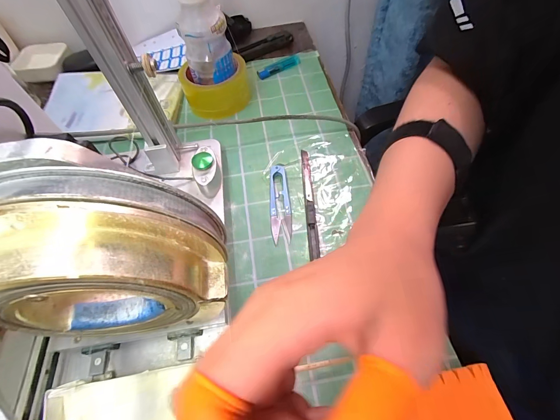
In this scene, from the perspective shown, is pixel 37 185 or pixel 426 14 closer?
pixel 37 185

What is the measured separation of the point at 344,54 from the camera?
63.3cm

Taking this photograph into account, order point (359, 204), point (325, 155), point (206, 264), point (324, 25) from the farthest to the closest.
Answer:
point (324, 25)
point (325, 155)
point (359, 204)
point (206, 264)

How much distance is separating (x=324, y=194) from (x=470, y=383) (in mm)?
217

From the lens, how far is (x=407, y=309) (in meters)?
0.11

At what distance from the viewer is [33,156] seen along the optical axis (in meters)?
0.11

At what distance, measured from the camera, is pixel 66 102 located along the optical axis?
43.1 cm

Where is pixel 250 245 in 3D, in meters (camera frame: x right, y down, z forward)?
(-0.033, 0.039, 0.315)

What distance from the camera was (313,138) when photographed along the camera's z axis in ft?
1.30

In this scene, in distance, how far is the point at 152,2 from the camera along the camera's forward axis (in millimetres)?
489

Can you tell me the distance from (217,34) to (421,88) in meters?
0.25

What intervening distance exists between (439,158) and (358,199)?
0.429ft

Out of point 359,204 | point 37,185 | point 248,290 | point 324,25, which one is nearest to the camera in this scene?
point 37,185

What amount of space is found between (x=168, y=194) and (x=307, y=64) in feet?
1.46

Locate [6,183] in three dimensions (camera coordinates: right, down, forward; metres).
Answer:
(-0.102, -0.010, 0.105)

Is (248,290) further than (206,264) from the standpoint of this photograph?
Yes

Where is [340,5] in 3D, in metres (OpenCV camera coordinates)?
(0.118, -0.399, 0.554)

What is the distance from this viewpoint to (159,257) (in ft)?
0.40

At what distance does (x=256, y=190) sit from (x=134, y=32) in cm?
41.2

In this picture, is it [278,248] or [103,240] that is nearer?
[103,240]

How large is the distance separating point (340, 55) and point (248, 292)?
57.7cm

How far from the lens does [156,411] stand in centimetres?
22.1

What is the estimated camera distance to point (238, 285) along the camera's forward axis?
29.1 cm
